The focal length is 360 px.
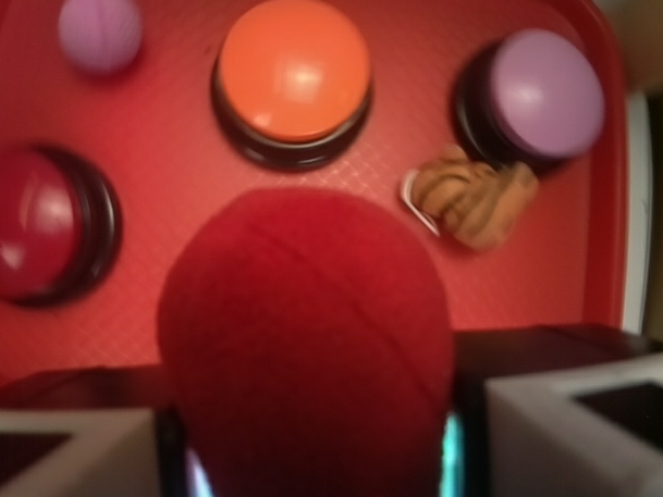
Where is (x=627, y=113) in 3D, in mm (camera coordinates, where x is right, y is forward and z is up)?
(210, 241, 96)

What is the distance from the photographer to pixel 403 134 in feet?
0.691

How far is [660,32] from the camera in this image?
0.198 metres

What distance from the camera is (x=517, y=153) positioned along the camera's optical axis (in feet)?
0.623

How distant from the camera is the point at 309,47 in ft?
0.542

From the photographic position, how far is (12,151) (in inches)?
5.96

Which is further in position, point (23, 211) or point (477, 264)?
point (477, 264)

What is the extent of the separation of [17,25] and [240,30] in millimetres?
144

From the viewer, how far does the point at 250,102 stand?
0.163 m

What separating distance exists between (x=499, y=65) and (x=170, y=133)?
17.9 centimetres

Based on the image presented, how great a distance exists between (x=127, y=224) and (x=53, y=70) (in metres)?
0.099

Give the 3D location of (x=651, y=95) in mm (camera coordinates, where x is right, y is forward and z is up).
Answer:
(237, 246, 114)

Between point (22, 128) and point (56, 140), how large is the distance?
0.022m

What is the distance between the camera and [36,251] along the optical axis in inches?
5.93

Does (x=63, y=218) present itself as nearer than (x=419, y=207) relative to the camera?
Yes

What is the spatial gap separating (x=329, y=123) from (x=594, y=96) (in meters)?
0.151

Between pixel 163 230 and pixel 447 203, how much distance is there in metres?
0.150

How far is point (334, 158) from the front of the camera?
19.8 centimetres

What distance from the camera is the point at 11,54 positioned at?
180 mm

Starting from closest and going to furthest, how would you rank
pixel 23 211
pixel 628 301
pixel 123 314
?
pixel 23 211
pixel 123 314
pixel 628 301

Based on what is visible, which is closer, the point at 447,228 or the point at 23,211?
the point at 23,211

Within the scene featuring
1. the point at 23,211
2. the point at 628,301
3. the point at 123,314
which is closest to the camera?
the point at 23,211

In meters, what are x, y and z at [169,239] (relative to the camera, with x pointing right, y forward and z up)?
(-0.088, 0.190, 0.005)
